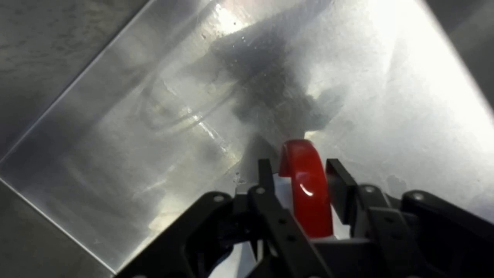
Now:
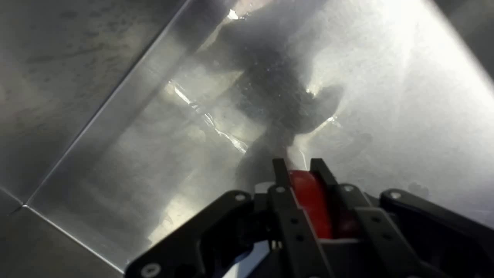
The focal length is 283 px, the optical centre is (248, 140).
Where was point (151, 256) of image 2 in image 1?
on the gripper
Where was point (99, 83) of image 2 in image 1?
[80, 41]
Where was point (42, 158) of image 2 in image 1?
[13, 118]
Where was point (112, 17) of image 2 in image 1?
out of view
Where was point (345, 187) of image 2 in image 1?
on the gripper
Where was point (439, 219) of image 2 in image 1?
on the gripper
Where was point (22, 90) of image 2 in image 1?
out of view
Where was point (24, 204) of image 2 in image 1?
out of view
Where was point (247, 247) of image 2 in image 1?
on the gripper
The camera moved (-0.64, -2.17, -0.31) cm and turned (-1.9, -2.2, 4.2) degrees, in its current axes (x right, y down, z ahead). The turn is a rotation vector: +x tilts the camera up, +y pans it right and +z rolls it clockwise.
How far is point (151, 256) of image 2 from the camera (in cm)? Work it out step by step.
In image 1: it moves with the camera, so can't triangulate
Depth: about 8.6 cm
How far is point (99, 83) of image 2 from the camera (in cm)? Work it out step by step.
In image 1: (80, 41)
Lens distortion: small
With the camera's turn undone = (80, 41) rotated by (1.9, 2.2, -4.2) degrees = (86, 45)
Parallax in y = 45 - 83 = -38 px
Pixels from centre = 45 - 140 = -95 px
Depth = (focal length * move down - pixels from centre * move ahead) / parallax = (283 * (-2.17) - (-95) * (-0.31)) / (-38) = (-614.11 - 29.45) / (-38) = -643.56 / (-38) = 16.9 cm
